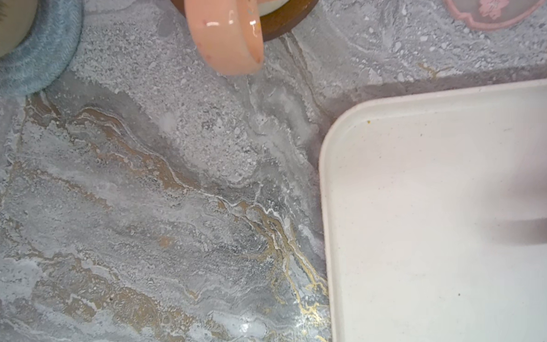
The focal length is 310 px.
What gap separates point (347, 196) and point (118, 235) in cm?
15.8

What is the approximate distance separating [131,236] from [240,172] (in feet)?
0.290

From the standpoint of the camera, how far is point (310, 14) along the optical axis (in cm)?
19.8

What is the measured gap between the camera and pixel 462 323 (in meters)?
0.186

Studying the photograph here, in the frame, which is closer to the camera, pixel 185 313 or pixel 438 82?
pixel 438 82

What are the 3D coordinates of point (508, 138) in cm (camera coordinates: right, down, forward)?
(14.0, -1.7, 18.0)

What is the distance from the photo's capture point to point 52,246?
0.746 feet

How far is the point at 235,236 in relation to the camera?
0.209m

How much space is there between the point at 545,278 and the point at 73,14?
33.3cm

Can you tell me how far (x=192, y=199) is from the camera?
212mm

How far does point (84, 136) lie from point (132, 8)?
84 millimetres

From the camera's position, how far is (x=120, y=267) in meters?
0.221

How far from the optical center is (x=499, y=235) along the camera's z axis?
182 millimetres

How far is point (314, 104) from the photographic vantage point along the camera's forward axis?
19.9cm

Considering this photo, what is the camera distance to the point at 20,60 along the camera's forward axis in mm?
217

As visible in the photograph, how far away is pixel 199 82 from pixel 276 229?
101 mm

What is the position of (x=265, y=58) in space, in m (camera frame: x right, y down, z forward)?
(-0.004, -0.064, 0.202)

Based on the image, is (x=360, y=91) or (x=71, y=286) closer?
(x=360, y=91)

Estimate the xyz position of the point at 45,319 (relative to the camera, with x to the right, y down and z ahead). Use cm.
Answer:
(-16.8, 10.4, 23.0)

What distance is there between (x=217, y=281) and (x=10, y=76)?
0.184 metres

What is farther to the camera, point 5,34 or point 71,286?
point 71,286
